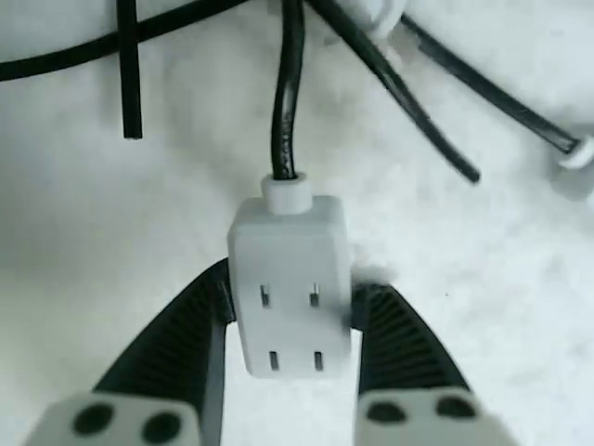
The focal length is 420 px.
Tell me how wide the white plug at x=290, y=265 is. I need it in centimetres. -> 3.2 centimetres wide.
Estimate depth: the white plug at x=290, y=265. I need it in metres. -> Roughly 0.110 metres from the viewpoint.
